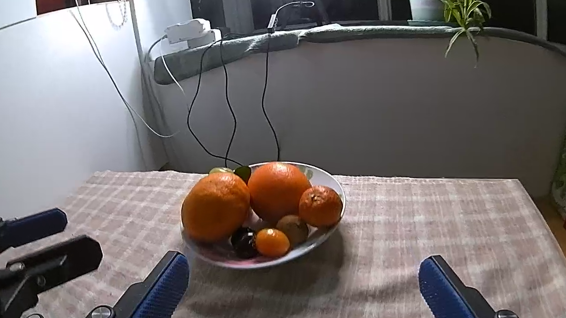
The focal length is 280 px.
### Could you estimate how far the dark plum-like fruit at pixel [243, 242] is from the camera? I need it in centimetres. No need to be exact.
It's about 24 centimetres away.

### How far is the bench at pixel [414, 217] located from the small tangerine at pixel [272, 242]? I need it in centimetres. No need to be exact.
Approximately 16 centimetres.

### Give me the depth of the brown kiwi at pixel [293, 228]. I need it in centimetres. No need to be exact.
Looks like 25 centimetres.

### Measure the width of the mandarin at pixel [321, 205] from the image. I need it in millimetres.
39 millimetres, roughly.

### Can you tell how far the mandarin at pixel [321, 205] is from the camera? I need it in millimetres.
Close to 238 millimetres.

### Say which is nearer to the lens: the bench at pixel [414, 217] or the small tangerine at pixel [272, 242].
That would be the small tangerine.

